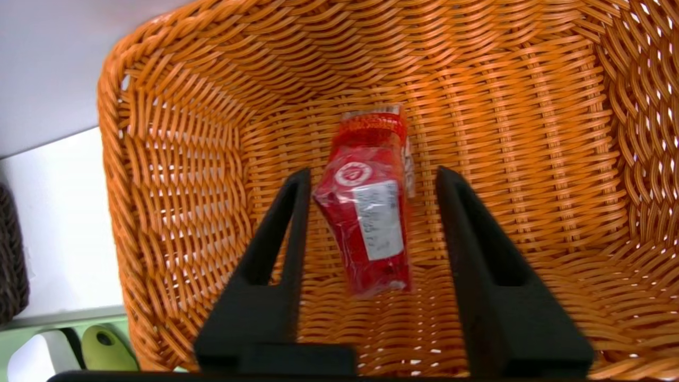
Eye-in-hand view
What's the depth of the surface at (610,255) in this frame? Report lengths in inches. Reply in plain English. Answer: Approximately 7.4 inches.
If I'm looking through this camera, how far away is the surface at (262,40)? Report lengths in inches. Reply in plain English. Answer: Close to 7.7 inches.
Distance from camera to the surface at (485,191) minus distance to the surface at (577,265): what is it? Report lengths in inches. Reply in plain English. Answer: The surface at (485,191) is farther by 1.1 inches.
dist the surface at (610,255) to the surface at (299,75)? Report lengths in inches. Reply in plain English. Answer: Approximately 8.3 inches.
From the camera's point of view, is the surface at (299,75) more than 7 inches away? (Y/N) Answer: Y
